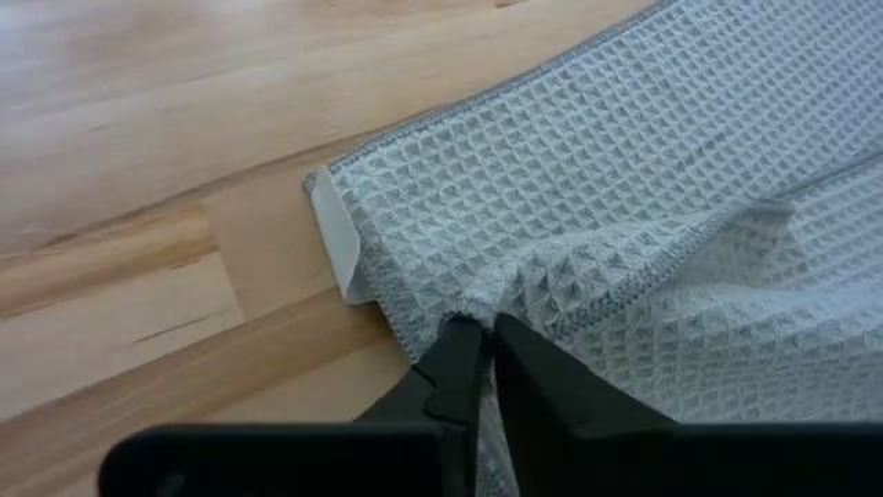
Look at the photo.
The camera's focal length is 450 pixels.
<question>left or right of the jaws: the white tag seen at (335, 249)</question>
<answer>Left.</answer>
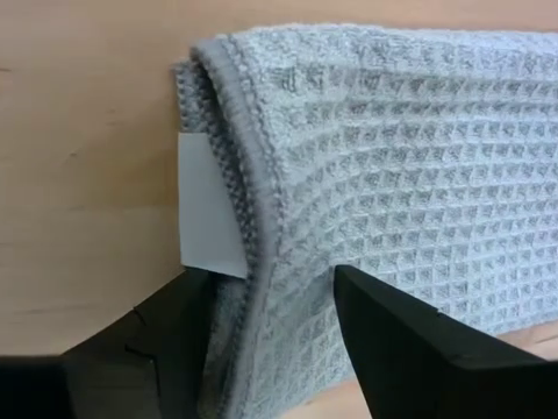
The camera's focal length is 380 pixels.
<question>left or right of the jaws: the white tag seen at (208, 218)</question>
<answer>Left.</answer>
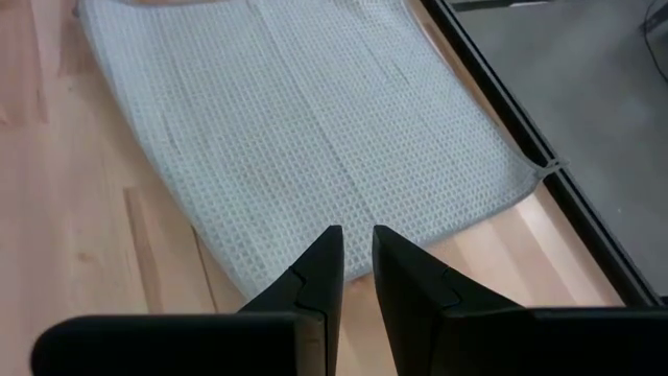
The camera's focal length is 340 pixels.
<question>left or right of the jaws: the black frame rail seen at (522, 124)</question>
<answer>Right.</answer>
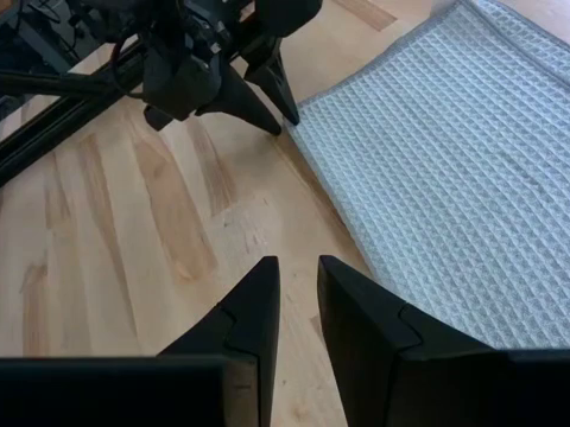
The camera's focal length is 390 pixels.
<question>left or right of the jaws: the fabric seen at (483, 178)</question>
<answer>Right.</answer>
